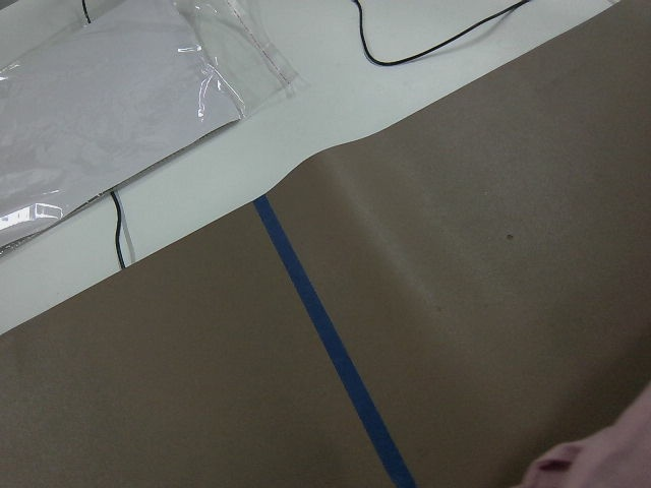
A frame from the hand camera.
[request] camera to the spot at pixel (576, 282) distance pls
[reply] ~25.7 cm
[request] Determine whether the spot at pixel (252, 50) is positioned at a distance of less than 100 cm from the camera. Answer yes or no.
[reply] yes
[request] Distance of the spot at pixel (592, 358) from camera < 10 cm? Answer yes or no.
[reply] no
